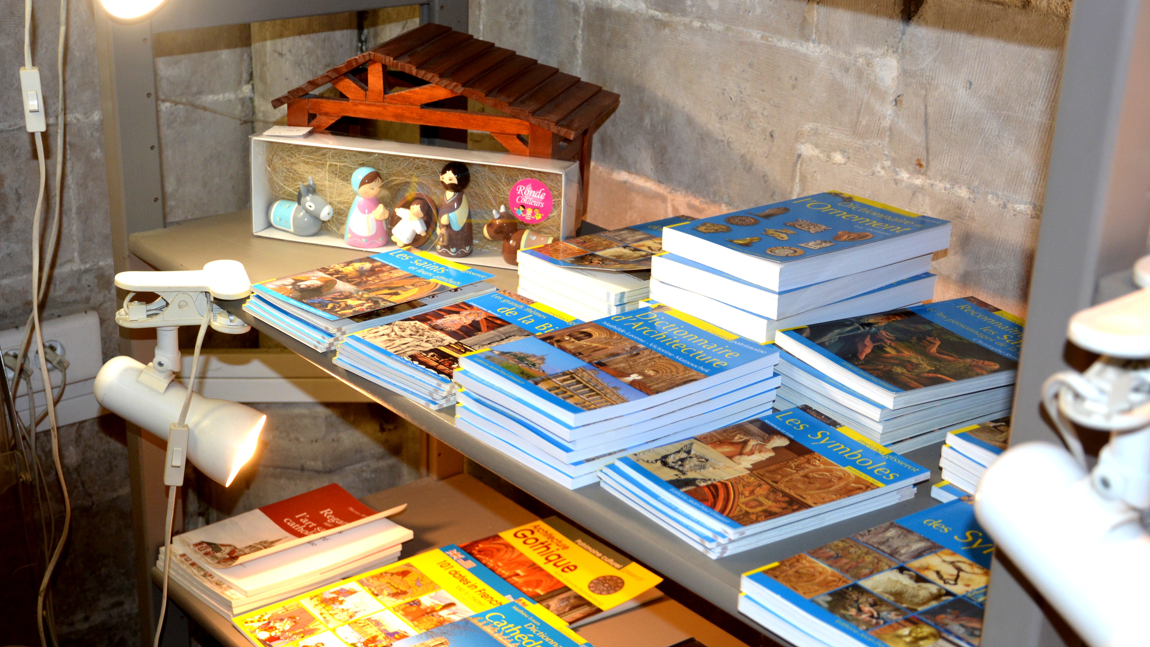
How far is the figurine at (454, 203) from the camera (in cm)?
159.7
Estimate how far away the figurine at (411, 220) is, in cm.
161.8
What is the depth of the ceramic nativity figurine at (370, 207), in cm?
162.7
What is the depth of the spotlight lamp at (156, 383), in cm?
149.5
